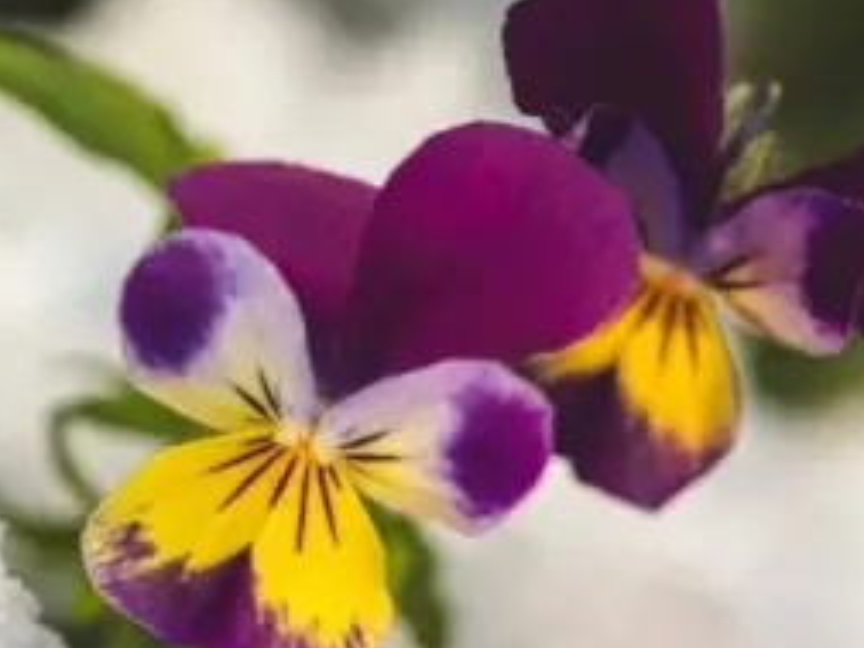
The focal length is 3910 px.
Input: Which one's nearer, the green leaf near (x=73, y=97) or the yellow and purple petal near (x=245, y=557)?
Output: The yellow and purple petal is the nearer one.
